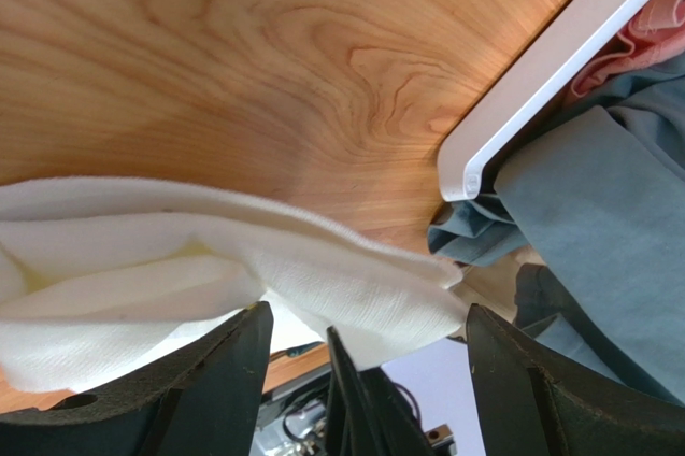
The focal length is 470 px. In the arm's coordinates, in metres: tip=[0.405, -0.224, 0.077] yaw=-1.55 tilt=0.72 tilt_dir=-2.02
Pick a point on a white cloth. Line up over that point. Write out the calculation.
White cloth: pixel (82, 272)
Spot straight below the gripper: (256, 161)
Offset right in the image ≈ -0.064 m
Offset up in the image ≈ 0.018 m (as if seen from straight overhead; perspective puts the point's pixel below the landing spot)
Image right, in the arm's axes = (cos(yaw), sin(yaw)) = (cos(-1.55), sin(-1.55)) = (0.021, -1.000)
Image up, in the arm's axes = (-sin(yaw), cos(yaw)) = (1.000, 0.021)
Move = offset right × image right + offset up × image up = -0.064 × (0.021, -1.000) + 0.018 × (1.000, 0.021) = (0.017, 0.064) m
Goal = tip + move = (0.405, -0.224) + (0.017, 0.064) = (0.422, -0.160) m
Length of the move = √(0.017² + 0.064²) = 0.066 m
Lined up to begin with (within 0.02 m)? 0.066 ≥ 0.02, so no
